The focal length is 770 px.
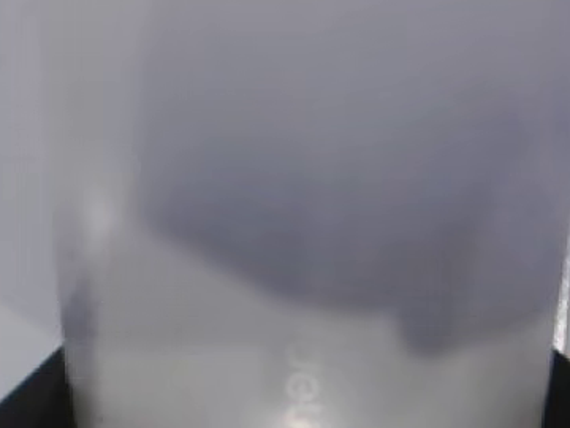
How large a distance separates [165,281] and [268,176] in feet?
0.060

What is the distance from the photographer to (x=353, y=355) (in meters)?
0.096

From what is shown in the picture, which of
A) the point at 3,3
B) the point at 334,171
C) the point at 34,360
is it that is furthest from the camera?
the point at 34,360

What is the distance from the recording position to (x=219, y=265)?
0.303 ft

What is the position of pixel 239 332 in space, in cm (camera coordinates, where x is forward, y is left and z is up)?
(9.5, 0.6, -1.4)

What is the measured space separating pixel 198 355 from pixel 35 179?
0.259 feet

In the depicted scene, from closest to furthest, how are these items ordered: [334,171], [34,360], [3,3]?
[334,171], [3,3], [34,360]

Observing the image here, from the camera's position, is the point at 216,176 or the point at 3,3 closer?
the point at 216,176

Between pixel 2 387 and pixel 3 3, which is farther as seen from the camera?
pixel 2 387

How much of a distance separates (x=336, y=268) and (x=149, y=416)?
32mm

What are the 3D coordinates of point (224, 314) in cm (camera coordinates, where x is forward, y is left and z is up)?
(9.5, 0.7, -1.2)

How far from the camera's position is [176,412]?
0.331ft

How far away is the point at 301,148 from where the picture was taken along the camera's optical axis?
0.089 meters

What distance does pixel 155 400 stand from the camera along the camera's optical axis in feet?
0.330

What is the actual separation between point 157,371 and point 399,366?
3.1 centimetres

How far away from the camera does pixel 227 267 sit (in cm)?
9.3

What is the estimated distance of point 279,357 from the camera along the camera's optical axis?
0.096m

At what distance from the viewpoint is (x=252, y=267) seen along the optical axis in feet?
0.303

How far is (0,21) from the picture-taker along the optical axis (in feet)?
0.484

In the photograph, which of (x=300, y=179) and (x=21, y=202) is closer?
(x=300, y=179)

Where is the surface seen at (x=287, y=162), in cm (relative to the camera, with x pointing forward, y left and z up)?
(8.9, 0.0, 0.6)

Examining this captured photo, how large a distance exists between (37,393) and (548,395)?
6.4 centimetres
